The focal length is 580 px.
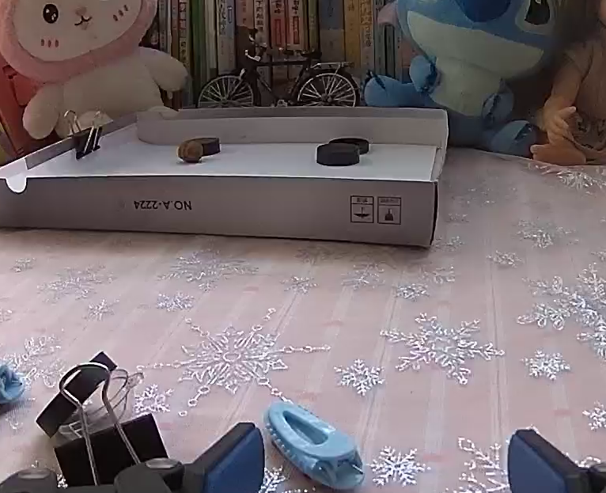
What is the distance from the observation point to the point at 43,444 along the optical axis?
0.580 ft

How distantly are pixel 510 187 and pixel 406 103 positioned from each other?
150 mm

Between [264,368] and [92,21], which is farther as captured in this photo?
[92,21]

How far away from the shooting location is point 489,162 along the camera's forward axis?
1.468ft

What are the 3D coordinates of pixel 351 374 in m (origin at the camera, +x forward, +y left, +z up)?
(0.211, -0.017, -0.046)

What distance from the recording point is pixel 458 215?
1.143ft

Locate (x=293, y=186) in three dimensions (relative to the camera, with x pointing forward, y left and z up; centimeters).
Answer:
(30.7, 0.5, 3.1)

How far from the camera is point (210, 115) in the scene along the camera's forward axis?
0.545 m

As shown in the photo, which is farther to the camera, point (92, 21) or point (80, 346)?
point (92, 21)

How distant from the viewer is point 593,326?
22.7 centimetres

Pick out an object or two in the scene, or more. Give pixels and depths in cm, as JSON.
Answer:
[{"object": "pale blue plastic clip", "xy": [313, 445], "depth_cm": 16.2}]

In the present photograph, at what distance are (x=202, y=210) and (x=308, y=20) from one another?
386 mm

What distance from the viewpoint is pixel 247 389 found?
20.5 centimetres

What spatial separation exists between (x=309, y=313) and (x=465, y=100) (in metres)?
0.308

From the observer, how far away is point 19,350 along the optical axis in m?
0.236

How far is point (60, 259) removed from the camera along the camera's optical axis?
1.048 ft

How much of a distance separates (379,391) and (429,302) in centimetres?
6.7

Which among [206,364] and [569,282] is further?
[569,282]
